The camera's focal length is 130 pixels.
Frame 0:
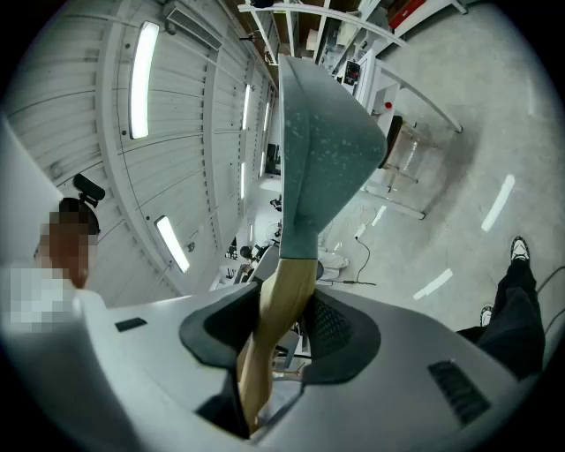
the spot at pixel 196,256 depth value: 9.6 feet
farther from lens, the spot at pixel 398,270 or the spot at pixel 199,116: the spot at pixel 199,116
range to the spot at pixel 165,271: 5.5 feet
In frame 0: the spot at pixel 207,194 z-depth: 9.9 feet
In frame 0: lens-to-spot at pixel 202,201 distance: 9.5 feet
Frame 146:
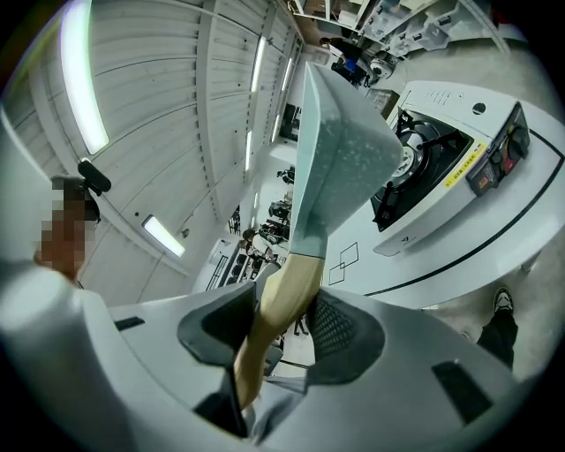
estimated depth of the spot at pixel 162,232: 5.0 feet
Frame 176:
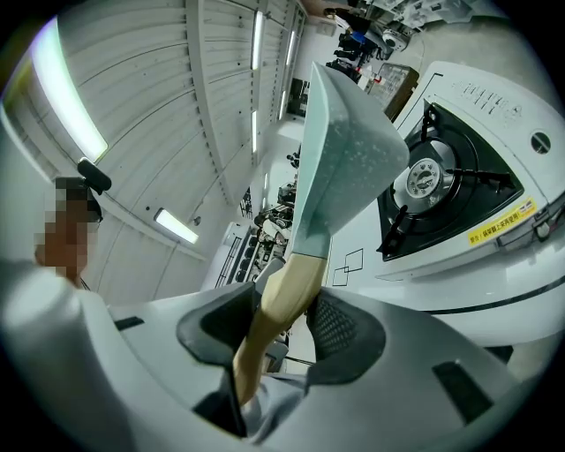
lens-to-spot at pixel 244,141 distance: 11.9 feet
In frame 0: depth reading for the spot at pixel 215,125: 8.3 feet
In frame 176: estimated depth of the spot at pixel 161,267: 6.1 feet
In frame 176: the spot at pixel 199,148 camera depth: 6.8 feet
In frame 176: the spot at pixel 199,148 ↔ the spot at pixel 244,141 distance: 6.3 feet
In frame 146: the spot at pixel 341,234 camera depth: 1.7 feet
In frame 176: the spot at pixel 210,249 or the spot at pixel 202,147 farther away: the spot at pixel 210,249
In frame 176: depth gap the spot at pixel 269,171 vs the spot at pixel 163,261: 8.5 feet
